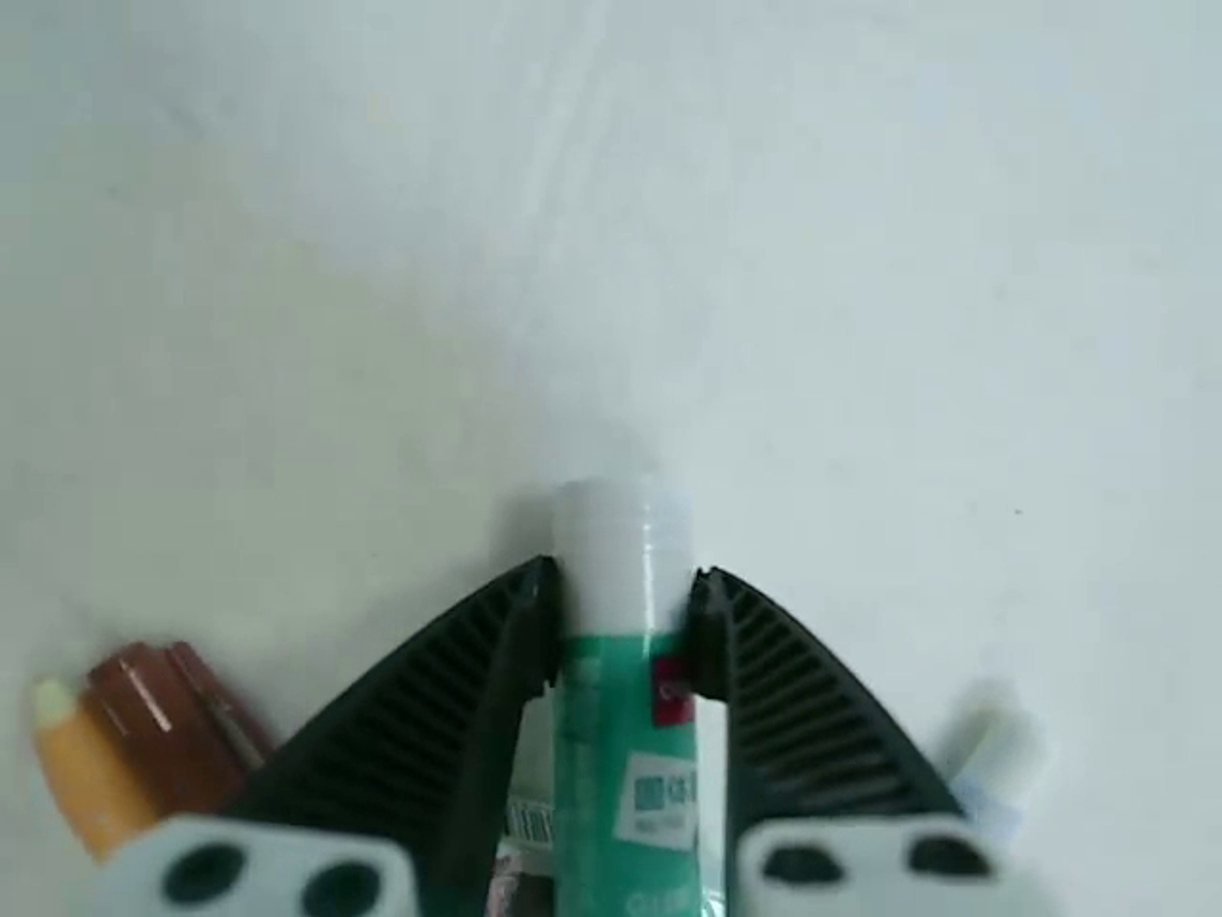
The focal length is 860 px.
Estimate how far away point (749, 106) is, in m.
0.137
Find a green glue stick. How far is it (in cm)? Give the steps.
Position in the image: (625, 707)
Opposite edges: (556, 698), (692, 698)
Span in the image = 692 - 556 = 136 px
Physical span ≈ 2.0 cm
Depth = focal length · physical span / span in the image = 860 · 2.0 / 136 = 12.6 cm
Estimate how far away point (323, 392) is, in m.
0.130
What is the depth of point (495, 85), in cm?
13.0
